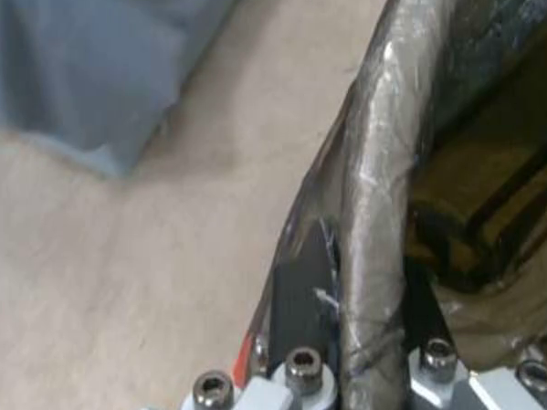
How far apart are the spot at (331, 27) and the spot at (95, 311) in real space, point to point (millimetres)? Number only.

473

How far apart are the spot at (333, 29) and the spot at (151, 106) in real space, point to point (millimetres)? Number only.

372

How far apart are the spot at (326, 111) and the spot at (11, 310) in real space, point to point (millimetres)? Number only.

448

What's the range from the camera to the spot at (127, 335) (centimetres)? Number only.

50.4

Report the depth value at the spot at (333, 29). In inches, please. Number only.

28.4

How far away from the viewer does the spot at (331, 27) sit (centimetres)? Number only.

72.3

